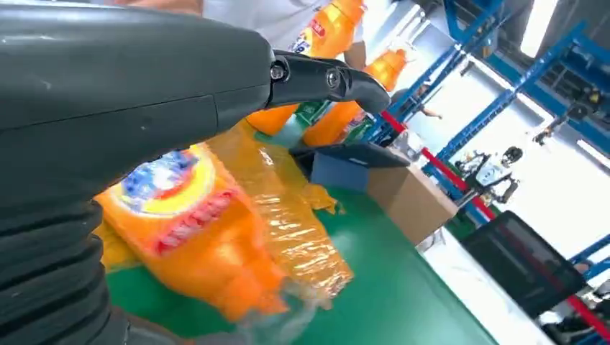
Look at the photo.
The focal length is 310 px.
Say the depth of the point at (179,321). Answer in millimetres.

roughly 218mm

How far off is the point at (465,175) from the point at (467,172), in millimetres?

roughly 32mm

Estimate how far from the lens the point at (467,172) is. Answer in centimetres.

roughly 305.9cm

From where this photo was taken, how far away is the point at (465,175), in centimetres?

roughly 306.6cm

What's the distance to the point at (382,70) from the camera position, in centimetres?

roughly 59.6cm

